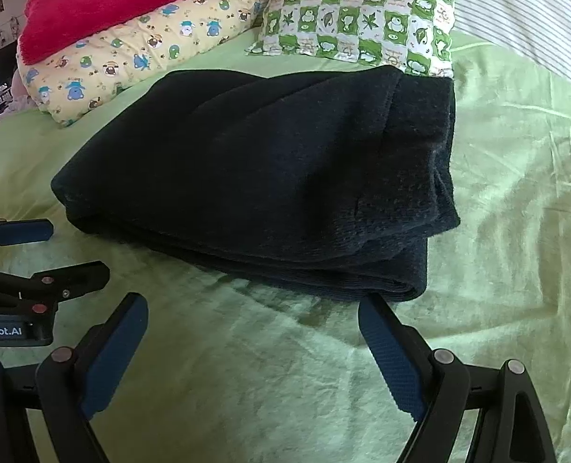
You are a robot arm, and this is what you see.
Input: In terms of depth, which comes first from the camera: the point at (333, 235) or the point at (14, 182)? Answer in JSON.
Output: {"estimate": "point at (333, 235)"}
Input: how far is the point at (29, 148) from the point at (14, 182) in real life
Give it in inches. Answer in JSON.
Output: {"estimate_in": 3.8}
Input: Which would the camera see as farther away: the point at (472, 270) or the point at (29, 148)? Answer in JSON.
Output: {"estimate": "point at (29, 148)"}
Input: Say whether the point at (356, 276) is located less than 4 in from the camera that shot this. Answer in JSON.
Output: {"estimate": false}
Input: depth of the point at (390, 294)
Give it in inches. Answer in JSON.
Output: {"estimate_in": 5.4}
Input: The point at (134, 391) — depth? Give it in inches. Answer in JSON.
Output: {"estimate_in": 4.5}
